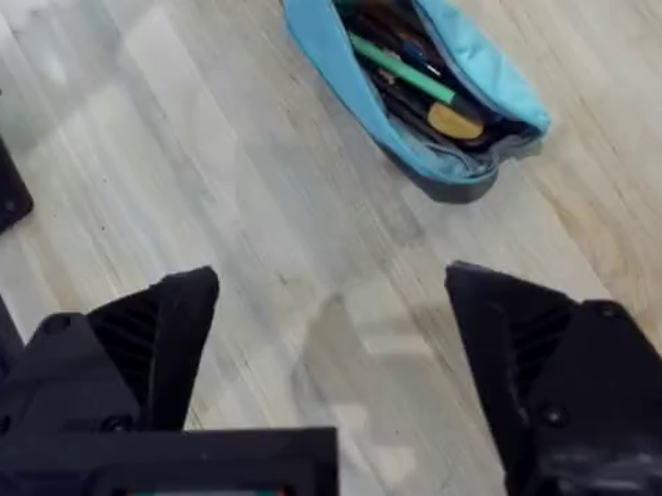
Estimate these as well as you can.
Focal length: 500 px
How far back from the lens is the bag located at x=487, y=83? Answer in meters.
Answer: The bag located at x=487, y=83 sits about 0.322 m away.
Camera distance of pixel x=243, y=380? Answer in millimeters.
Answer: Roughly 424 mm.
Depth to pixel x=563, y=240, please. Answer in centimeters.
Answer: Pixel x=563, y=240 sits about 38.6 cm away.
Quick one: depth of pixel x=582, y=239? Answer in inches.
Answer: It's about 15.1 in away.
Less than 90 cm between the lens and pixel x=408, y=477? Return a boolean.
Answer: true
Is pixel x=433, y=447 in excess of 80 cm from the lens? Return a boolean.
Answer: false
